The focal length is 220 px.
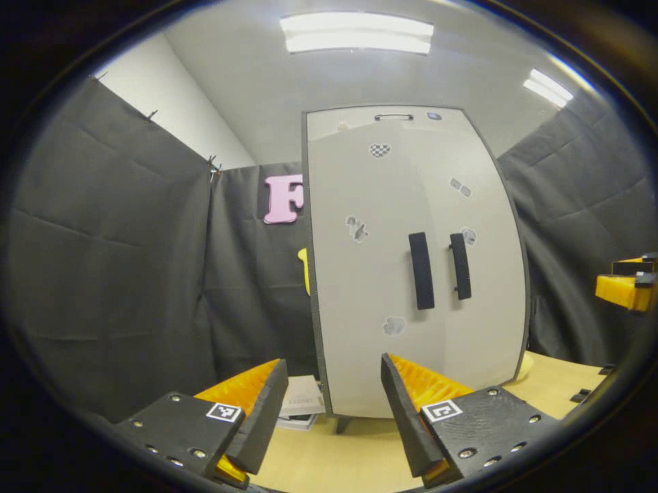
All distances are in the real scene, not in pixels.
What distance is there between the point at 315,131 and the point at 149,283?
86.2 centimetres

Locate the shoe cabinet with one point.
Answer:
[369, 273]

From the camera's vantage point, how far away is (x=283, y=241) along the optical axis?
1076mm

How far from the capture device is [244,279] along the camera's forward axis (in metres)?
0.978

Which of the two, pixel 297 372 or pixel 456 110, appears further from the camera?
pixel 297 372

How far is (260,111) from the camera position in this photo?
2070 mm

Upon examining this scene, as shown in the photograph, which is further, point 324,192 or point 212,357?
point 212,357

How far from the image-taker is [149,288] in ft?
2.028

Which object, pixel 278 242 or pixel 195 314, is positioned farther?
pixel 278 242

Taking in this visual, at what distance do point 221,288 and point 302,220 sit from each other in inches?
22.27

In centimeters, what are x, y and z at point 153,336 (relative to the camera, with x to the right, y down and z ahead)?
(-65.6, 37.9, 55.6)

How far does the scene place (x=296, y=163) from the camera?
1311 mm

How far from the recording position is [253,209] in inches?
45.27

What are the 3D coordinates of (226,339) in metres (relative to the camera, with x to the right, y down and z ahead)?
(-0.480, 0.496, 0.861)

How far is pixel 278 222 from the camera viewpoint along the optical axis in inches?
44.20

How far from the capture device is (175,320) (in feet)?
2.273

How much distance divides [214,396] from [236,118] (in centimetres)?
297.1

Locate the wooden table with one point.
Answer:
(354, 458)

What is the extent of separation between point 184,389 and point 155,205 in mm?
910
